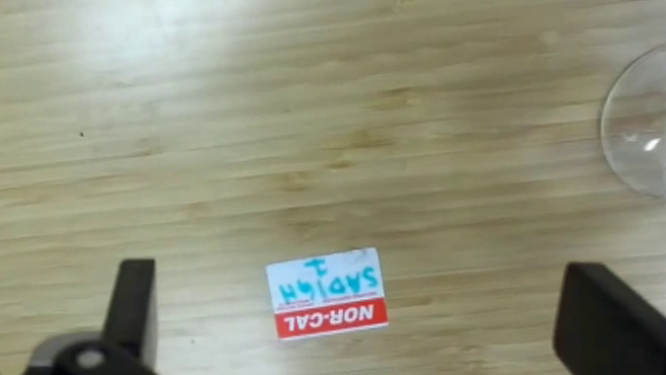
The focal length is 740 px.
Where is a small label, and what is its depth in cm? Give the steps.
Location: (328, 287)
Endpoints: (272, 303), (382, 286)
Size in pixels = sqrt((382 - 272)**2 + (303 - 286)**2) = 111 px
Physical size ~ 5.1 cm
Distance from the camera = focal length * physical size / size in pixels = 740 * 5.1 / 111 = 34.0 cm
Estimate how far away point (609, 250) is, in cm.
32.6
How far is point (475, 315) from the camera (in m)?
0.337
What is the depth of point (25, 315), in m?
0.353
